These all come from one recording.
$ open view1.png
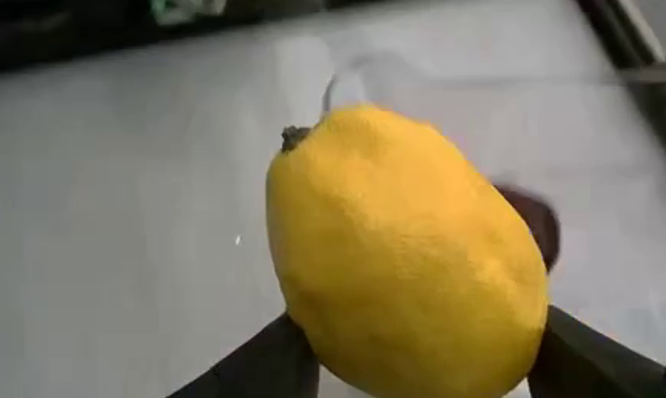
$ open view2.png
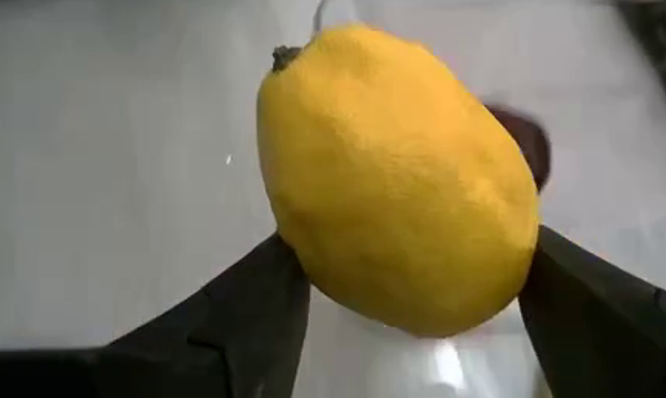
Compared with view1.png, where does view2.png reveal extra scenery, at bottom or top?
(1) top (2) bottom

2

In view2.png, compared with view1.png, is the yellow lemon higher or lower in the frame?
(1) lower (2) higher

2

